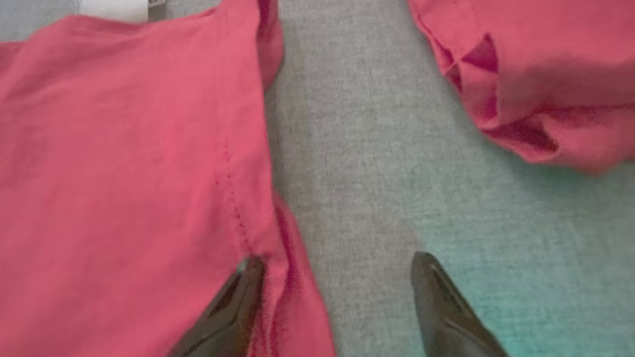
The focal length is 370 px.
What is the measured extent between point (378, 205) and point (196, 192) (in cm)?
5.5

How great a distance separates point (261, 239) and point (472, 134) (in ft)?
0.250

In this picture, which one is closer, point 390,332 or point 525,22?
point 390,332

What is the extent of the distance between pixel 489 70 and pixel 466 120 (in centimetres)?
1.8

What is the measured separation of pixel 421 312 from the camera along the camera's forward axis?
0.084m

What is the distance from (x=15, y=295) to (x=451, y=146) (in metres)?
0.140

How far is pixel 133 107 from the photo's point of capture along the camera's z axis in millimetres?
134

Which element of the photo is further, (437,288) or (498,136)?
(498,136)

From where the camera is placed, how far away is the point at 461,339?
0.070m

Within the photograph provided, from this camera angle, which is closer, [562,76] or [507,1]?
[562,76]

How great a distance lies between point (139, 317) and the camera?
97 millimetres

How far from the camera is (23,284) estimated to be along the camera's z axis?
105 mm

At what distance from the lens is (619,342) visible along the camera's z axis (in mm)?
84

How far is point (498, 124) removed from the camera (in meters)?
0.108

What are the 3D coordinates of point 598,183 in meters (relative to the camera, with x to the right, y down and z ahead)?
(0.086, 0.001, 0.108)

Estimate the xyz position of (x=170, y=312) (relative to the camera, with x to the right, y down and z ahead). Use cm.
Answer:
(-4.0, 3.6, 9.7)

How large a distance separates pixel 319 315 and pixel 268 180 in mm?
41

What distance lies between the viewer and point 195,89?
0.134 metres

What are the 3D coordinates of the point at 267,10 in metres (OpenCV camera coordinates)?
(-0.019, -0.064, 0.154)

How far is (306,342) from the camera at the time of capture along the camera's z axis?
0.295 ft

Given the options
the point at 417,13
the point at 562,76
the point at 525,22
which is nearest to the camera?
the point at 562,76

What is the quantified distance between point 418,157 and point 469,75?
2.8 cm

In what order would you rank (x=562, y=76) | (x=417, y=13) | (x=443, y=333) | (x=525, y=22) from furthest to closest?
(x=417, y=13) > (x=525, y=22) > (x=562, y=76) > (x=443, y=333)
